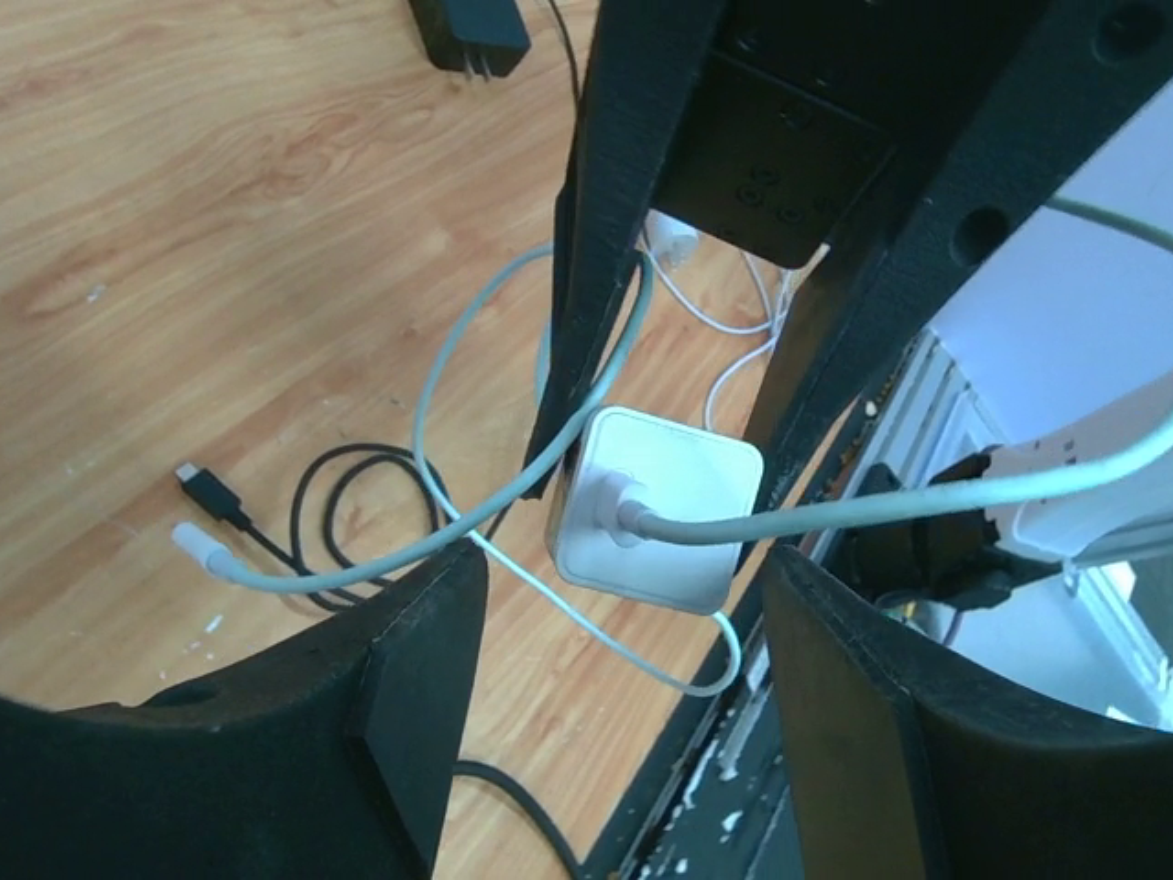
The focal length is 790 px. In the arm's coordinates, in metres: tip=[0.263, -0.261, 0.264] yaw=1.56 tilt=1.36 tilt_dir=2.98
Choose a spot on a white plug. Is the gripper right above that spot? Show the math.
White plug: at (660, 466)
Spot straight below the gripper: (624, 546)
Offset right in the image ~ -0.005 m, ignoring height (the point only appears right of the landing spot because of the viewpoint)
Offset up in the image ~ 0.009 m
Image right, in the arm's axes = (cos(yaw), sin(yaw)) = (cos(1.56), sin(1.56)) = (0.011, 1.000)
Image up, in the arm's axes = (-sin(yaw), cos(yaw)) = (-1.000, 0.011)
Move = offset right * image right + offset up * image up = -0.005 * (0.011, 1.000) + 0.009 * (-1.000, 0.011) = (-0.009, -0.005) m
New position = tip + move = (0.263, -0.261) + (-0.009, -0.005) = (0.254, -0.266) m
Length of the move = sqrt((-0.009)**2 + (-0.005)**2) = 0.010 m
Lined up (within 0.02 m)? 0.010 < 0.02, so yes
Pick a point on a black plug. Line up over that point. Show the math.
Black plug: at (492, 41)
Spot straight below the gripper: (624, 546)
Offset right in the image ~ 0.038 m, ignoring height (the point only appears left of the landing spot because of the viewpoint)
Offset up in the image ~ 0.391 m
Image right, in the arm's axes = (cos(yaw), sin(yaw)) = (cos(1.56), sin(1.56)) = (0.011, 1.000)
Image up, in the arm's axes = (-sin(yaw), cos(yaw)) = (-1.000, 0.011)
Move = offset right * image right + offset up * image up = 0.038 * (0.011, 1.000) + 0.391 * (-1.000, 0.011) = (-0.391, 0.042) m
New position = tip + move = (0.263, -0.261) + (-0.391, 0.042) = (-0.128, -0.219) m
Length of the move = sqrt((-0.391)**2 + 0.042**2) = 0.393 m
Lined up already (within 0.02 m)? 0.393 >= 0.02, so no
